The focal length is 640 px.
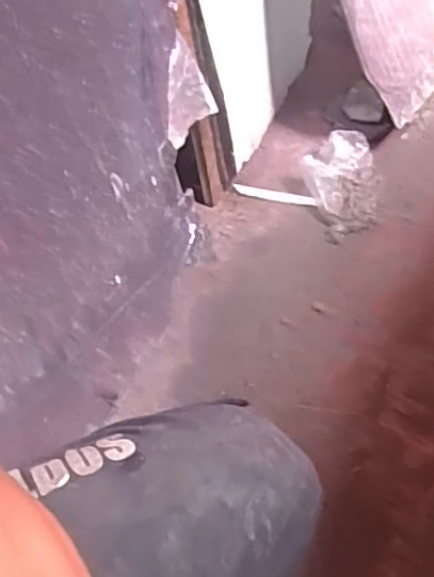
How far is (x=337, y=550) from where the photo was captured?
0.66 m

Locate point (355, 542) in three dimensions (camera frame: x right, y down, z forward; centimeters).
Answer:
(14.7, 26.9, 66.0)

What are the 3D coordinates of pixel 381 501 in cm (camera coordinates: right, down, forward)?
(18.2, 23.7, 69.0)

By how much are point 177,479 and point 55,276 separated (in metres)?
0.30

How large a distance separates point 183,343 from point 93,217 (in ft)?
0.94

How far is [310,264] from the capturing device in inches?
36.34

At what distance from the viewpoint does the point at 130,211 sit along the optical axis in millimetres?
656

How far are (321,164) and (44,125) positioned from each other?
0.54 metres

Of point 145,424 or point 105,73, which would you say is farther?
point 105,73

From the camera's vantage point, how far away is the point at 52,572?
1.026ft

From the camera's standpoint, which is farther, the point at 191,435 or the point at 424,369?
the point at 424,369

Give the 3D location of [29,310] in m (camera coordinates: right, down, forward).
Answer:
(-0.176, 0.021, 0.612)

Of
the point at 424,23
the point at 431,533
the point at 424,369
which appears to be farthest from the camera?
the point at 424,23

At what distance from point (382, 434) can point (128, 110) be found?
46.4 cm

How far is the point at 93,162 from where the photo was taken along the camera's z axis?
2.049ft

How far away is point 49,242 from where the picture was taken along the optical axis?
0.61 meters

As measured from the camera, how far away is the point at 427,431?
743 mm

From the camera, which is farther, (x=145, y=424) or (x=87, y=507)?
(x=145, y=424)

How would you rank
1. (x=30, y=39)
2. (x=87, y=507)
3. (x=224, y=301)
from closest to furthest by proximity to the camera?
(x=87, y=507), (x=30, y=39), (x=224, y=301)

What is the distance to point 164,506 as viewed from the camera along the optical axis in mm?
374

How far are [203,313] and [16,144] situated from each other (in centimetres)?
39.0

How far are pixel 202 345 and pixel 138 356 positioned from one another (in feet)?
0.81

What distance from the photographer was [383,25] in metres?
1.01
